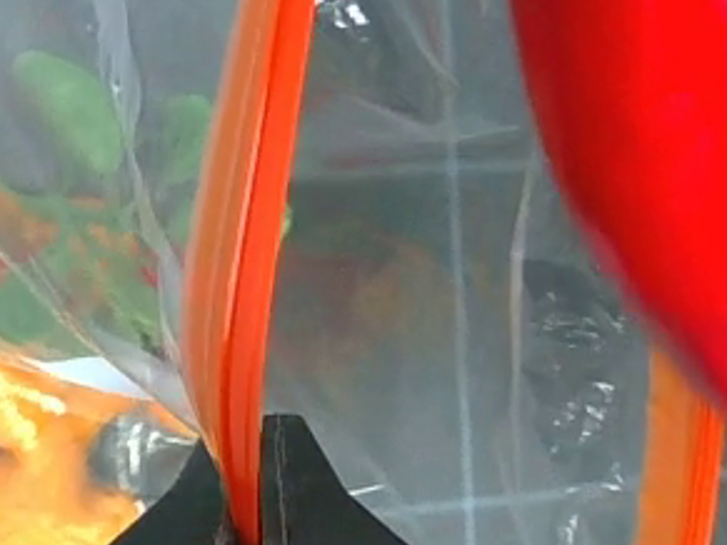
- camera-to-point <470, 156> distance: 31.7 cm
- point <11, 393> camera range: 25.6 cm
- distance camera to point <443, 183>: 31.5 cm
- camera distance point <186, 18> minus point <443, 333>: -4.2 cm
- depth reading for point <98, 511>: 25.9 cm
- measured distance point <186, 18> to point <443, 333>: 12.4 cm
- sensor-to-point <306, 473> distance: 11.4 cm
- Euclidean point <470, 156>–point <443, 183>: 1.3 cm
